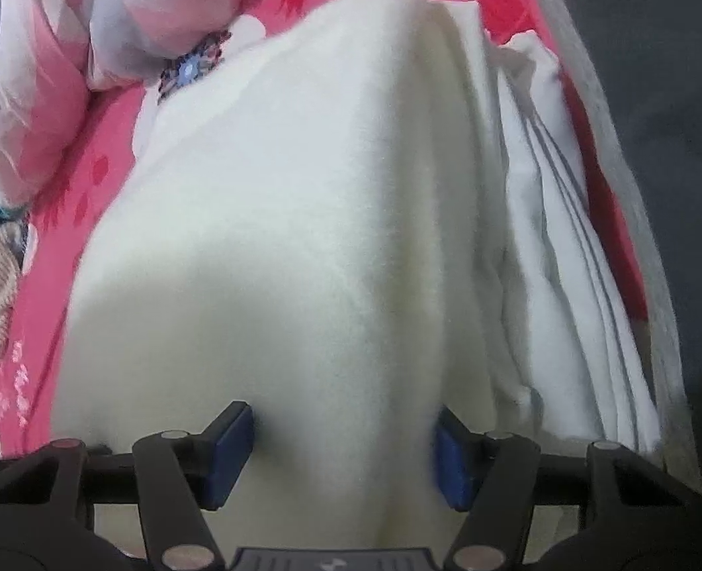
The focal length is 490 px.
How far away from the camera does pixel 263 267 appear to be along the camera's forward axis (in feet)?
0.478

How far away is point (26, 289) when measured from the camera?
0.713 meters

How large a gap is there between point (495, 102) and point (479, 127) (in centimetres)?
1.7

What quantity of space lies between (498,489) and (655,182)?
0.277 feet

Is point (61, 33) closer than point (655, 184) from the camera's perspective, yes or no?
No

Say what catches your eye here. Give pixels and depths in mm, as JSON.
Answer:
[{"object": "bunched quilt", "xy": [14, 43], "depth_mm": 464}, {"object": "thinner cloth", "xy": [557, 261], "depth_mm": 168}]

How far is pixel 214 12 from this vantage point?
420 mm

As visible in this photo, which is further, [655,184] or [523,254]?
[523,254]

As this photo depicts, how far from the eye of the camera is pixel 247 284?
14.5 cm

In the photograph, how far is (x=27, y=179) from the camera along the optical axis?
64.4 cm

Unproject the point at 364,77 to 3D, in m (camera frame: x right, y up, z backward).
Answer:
(0.005, 0.066, -0.150)

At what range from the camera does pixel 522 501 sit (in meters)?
0.070

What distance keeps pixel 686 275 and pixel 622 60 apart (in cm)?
5.7

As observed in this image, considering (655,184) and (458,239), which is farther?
(458,239)

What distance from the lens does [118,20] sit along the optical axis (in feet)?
1.403

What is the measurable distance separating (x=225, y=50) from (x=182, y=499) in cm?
46.0

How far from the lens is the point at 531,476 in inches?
3.09

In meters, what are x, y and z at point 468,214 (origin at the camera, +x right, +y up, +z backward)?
(0.038, 0.023, -0.157)
